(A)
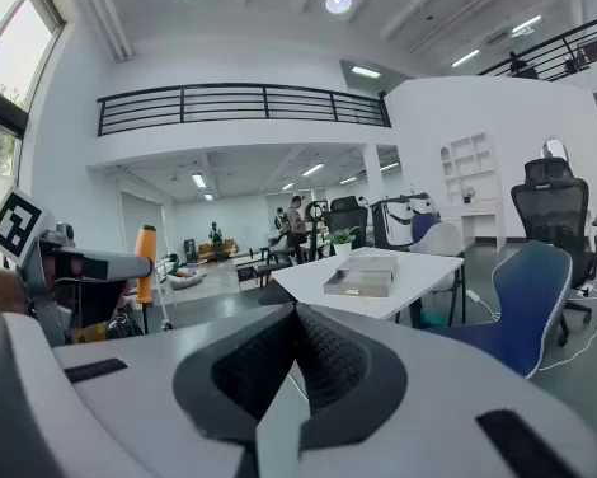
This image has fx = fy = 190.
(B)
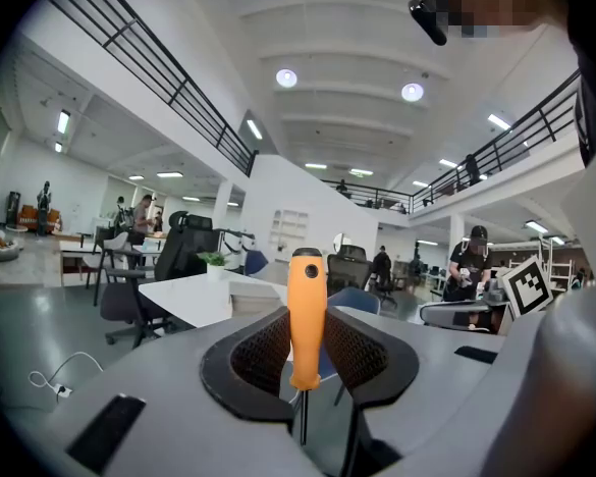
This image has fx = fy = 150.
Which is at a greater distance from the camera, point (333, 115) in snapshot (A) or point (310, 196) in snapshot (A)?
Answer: Point (310, 196) in snapshot (A)
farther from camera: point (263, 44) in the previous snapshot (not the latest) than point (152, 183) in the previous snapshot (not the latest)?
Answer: No
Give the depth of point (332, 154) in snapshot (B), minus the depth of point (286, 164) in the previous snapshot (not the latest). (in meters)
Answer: 1.63m
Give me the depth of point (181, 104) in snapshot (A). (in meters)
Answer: 2.54m
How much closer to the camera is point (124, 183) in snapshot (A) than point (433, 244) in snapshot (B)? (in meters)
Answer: 1.91m
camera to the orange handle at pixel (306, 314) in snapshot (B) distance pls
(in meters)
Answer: 0.10m
